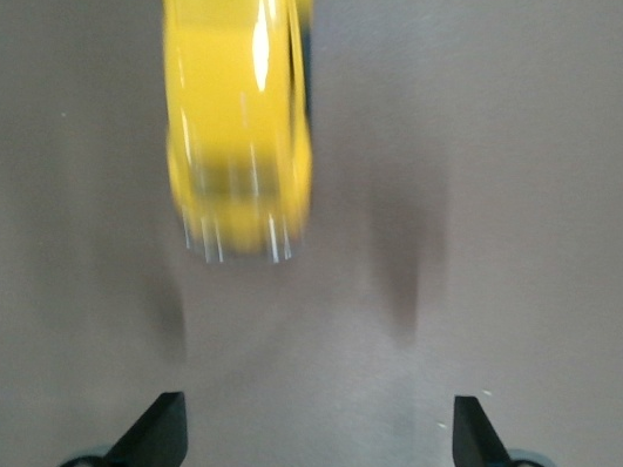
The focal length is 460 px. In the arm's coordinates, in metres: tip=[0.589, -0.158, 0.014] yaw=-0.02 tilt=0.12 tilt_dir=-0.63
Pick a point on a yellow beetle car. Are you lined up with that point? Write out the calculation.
Yellow beetle car: pixel (237, 12)
Where the gripper would land: (321, 379)
Offset right in the image ≈ -0.020 m
Offset up in the image ≈ 0.125 m
Image right, in the arm's axes = (cos(yaw), sin(yaw)) = (cos(-0.02), sin(-0.02)) = (1.000, -0.020)
Image up, in the arm's axes = (-sin(yaw), cos(yaw)) = (0.020, 1.000)
Move = offset right × image right + offset up × image up = -0.020 × (1.000, -0.020) + 0.125 × (0.020, 1.000) = (-0.018, 0.125) m
New position = tip + move = (0.589, -0.158) + (-0.018, 0.125) = (0.571, -0.033) m
Distance to move = √((-0.018)² + 0.125²) = 0.126 m
Lined up (within 0.02 m)? 0.126 ≥ 0.02, so no
